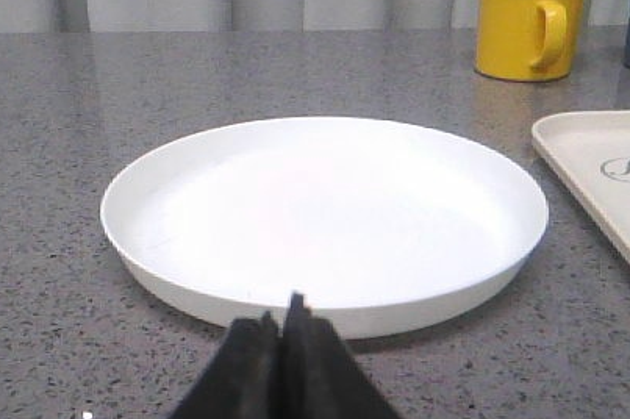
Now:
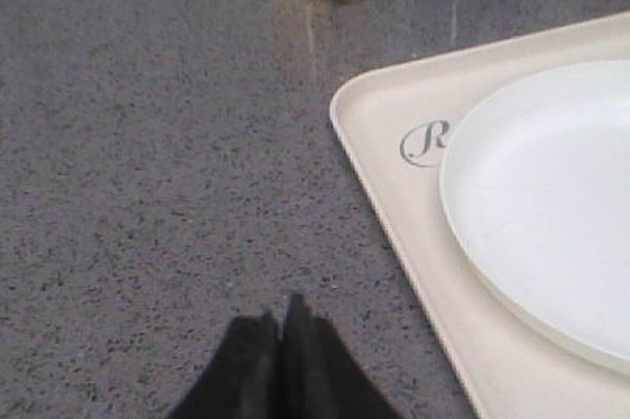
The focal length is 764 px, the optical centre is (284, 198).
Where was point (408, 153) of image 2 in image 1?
[610, 172]
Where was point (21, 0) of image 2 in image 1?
[251, 61]
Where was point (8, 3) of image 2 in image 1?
[240, 61]
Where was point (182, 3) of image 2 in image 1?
[391, 75]
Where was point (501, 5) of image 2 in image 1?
out of view
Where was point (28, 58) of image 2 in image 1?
[252, 89]
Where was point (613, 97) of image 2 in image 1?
out of view
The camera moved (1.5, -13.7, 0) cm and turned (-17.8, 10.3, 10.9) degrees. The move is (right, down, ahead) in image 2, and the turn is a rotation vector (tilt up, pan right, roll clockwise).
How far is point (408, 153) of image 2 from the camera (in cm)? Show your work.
Match in image 1: (610, 172)
Lens distortion: small
Without the rotation = (610, 172) rotated by (17.8, -10.3, -10.9) degrees = (441, -117)
Parallax in y = -117 − 153 = -270 px
Pixels from centre = -117 − 198 = -315 px
Depth = (focal length × move down − pixels from centre × move ahead) ÷ parallax = (764 × (-13.7) − (-315) × 0) ÷ (-270) = (-10466.8 − 0) ÷ (-270) = -10466.8 ÷ (-270) = 38.8 cm
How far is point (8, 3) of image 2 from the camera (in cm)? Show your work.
Match in image 1: (240, 61)
Lens distortion: small
Without the rotation = (240, 61) rotated by (17.8, -10.3, -10.9) degrees = (31, -189)
Parallax in y = -189 − 3 = -192 px
Pixels from centre = -189 − 198 = -387 px
Depth = (focal length × move down − pixels from centre × move ahead) ÷ parallax = (764 × (-13.7) − (-387) × 0) ÷ (-192) = (-10466.8 − 0) ÷ (-192) = -10466.8 ÷ (-192) = 54.5 cm
